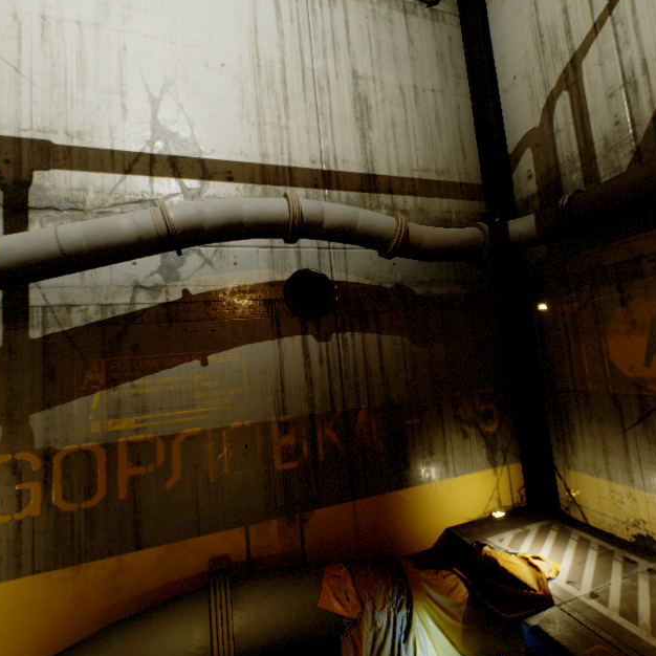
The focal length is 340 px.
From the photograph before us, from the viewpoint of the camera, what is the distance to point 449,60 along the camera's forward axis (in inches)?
272

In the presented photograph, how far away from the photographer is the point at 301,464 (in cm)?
506

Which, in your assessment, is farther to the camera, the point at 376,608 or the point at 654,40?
the point at 654,40

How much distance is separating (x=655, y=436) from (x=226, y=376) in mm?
5903

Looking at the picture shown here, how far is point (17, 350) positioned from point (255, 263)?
10.5 feet

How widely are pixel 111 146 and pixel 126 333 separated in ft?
8.86

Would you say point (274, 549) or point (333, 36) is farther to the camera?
point (333, 36)

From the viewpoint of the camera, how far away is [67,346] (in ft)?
14.2

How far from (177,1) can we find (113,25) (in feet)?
3.63

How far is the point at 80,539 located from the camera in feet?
13.6

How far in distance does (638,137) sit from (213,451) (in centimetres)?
717

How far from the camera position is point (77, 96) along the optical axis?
469 cm

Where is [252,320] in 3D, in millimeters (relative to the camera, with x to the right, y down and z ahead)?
(-1152, -120, 5083)

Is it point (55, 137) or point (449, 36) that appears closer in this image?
point (55, 137)

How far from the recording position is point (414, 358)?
5.86 m

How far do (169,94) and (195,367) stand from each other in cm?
416

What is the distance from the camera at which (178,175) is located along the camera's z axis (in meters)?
4.99

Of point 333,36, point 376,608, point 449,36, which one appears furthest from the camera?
point 449,36

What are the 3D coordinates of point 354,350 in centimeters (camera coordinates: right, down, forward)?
(44, 37, 554)

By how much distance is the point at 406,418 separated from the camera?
18.6ft

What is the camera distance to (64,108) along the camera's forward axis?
4.62 metres

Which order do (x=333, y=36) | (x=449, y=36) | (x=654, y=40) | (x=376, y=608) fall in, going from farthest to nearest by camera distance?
(x=449, y=36)
(x=333, y=36)
(x=654, y=40)
(x=376, y=608)

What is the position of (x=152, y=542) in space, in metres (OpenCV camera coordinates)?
(-2.28, 2.79, 4.36)
